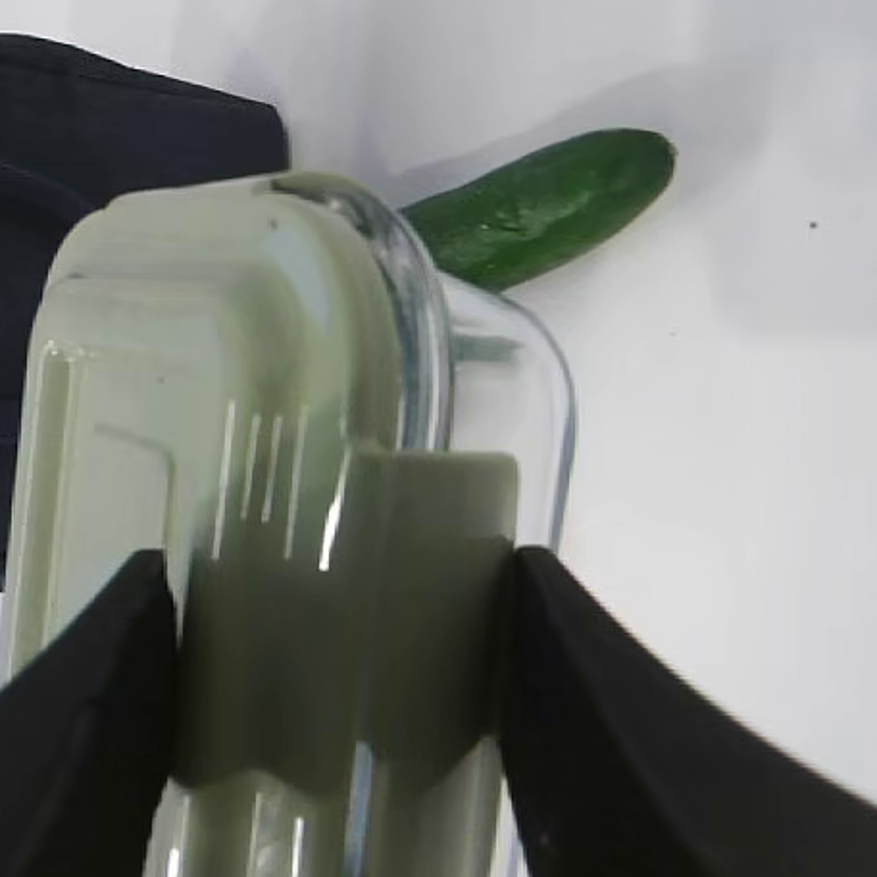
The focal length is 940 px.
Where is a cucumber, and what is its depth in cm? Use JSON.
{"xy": [504, 227], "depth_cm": 32.2}
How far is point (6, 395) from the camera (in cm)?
34.5
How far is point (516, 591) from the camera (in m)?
0.107
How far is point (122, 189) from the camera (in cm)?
39.5
